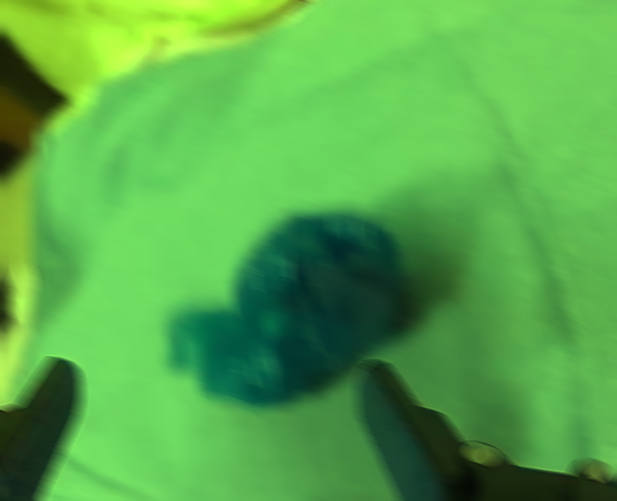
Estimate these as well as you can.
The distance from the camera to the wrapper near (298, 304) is 15.2 centimeters.
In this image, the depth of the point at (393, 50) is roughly 28.7 centimeters.
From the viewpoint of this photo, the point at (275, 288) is 15.1 centimeters away.
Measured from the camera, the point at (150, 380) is 26.5 centimeters away.
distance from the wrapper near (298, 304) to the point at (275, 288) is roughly 1.0 centimeters
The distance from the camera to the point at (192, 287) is 29.0 centimeters.
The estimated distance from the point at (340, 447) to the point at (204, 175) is 26.2 centimeters.
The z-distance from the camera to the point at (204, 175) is 36.0 centimeters.
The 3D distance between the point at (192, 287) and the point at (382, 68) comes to 20.2 centimeters.
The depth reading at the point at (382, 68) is 28.2 centimeters.
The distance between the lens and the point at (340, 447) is 17.0 centimeters.
